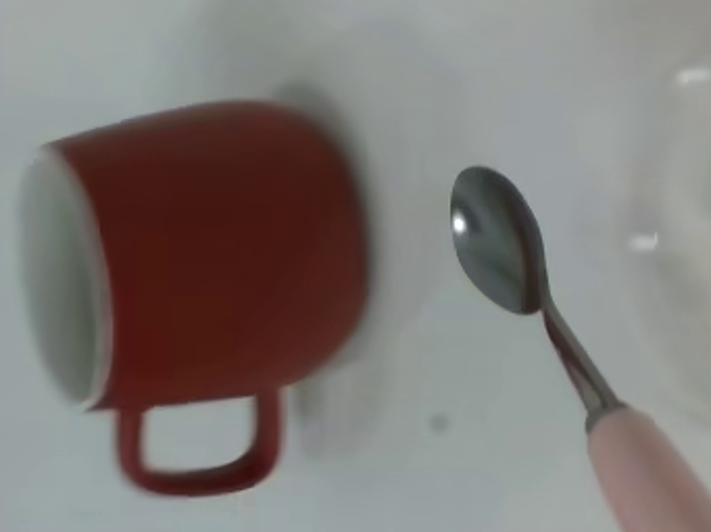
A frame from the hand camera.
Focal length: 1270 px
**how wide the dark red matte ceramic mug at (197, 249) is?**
10.7 cm.

